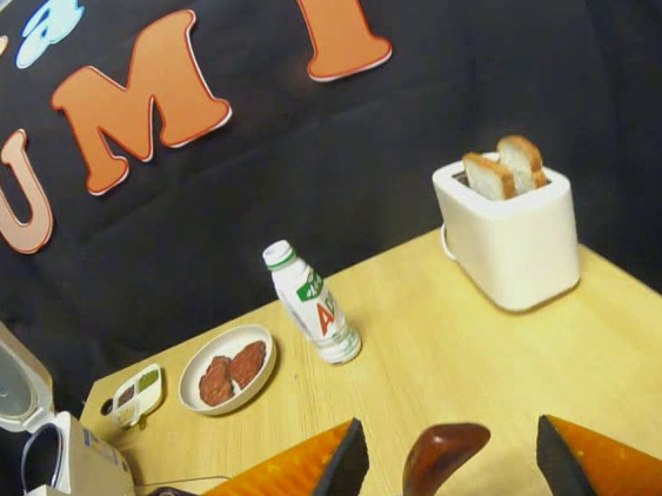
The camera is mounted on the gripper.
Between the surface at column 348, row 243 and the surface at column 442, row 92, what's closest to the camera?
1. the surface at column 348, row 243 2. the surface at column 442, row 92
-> 2
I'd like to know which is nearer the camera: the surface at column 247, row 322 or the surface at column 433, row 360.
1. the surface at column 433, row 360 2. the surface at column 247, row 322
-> 1
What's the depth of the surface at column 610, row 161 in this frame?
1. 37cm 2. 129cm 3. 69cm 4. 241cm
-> 3
